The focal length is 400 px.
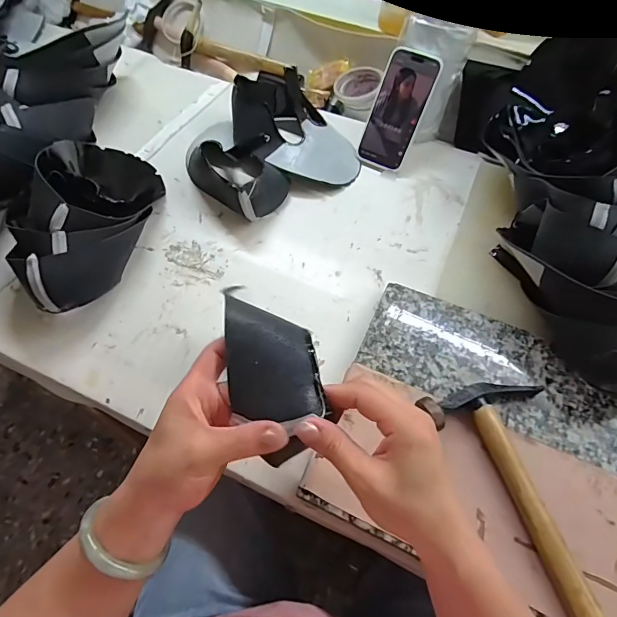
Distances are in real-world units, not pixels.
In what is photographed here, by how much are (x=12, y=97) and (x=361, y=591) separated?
114.3cm

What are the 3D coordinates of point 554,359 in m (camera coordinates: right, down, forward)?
(0.286, 0.060, 0.469)

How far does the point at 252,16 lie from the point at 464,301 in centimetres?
70.5

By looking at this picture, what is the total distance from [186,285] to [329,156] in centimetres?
30.5

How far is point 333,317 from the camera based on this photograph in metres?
0.526

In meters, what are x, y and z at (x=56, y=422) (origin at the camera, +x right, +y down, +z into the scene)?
(-0.725, 0.328, 1.163)

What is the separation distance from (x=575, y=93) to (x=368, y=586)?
3.321 feet

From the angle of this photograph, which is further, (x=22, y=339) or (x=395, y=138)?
(x=395, y=138)

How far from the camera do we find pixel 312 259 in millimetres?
574

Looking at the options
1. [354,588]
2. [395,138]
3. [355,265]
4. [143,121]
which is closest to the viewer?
[355,265]

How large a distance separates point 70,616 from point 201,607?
19.6 cm

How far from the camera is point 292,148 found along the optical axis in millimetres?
627

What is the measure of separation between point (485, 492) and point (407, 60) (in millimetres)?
581

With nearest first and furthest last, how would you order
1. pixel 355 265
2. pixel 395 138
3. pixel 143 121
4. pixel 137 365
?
1. pixel 137 365
2. pixel 355 265
3. pixel 395 138
4. pixel 143 121

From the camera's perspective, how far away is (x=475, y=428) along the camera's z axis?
42.1 cm

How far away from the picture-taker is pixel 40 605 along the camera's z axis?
292 mm

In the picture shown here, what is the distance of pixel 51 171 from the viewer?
51.7 centimetres

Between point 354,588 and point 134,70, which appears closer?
point 134,70

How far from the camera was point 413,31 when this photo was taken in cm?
58.9

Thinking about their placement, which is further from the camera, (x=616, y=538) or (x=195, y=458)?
(x=616, y=538)

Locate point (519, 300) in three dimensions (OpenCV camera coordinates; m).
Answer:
(0.260, -0.010, 0.499)

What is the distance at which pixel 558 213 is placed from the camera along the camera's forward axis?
17.67 inches

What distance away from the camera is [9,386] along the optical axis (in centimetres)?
119.8
